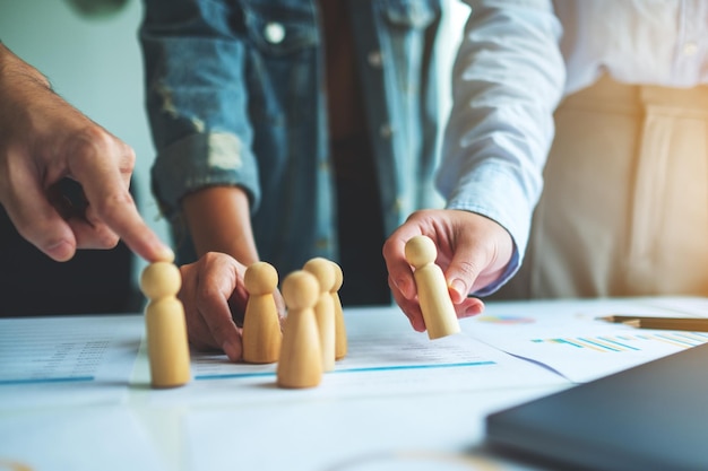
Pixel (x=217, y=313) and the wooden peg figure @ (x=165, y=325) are 7.3 centimeters apart.
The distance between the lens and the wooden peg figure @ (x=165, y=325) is 44.0 centimeters.
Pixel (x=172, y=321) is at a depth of 44.1 centimeters.
